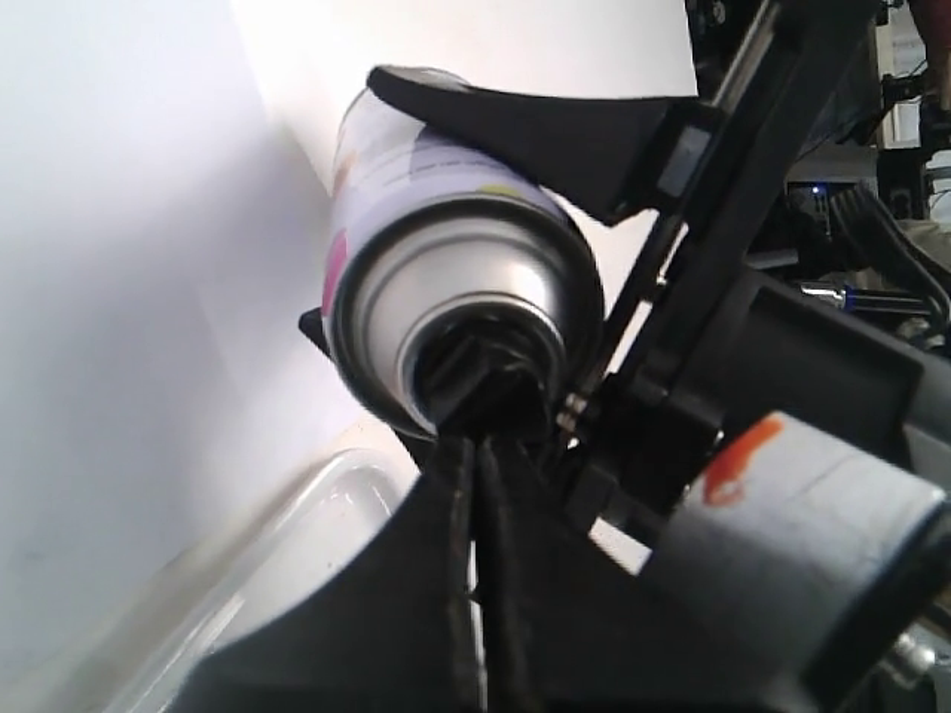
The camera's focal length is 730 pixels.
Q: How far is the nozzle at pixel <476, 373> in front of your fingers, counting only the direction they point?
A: About 0.8 cm
